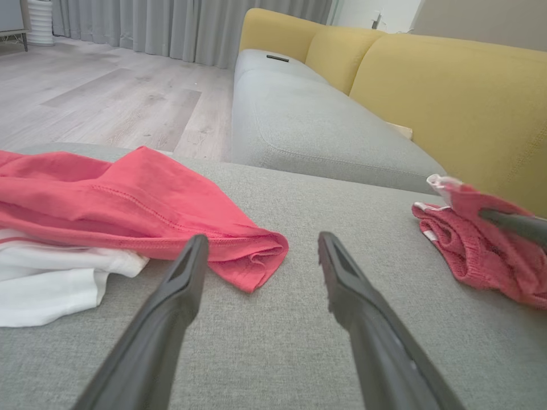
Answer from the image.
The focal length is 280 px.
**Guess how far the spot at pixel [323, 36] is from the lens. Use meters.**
2.211 m

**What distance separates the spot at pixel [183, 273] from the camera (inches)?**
3.2 in

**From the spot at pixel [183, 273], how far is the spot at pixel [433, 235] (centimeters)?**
33.1 cm

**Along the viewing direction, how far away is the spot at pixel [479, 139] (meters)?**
0.760 m

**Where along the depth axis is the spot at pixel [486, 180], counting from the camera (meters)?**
0.726 m

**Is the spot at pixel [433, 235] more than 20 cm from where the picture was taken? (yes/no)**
yes

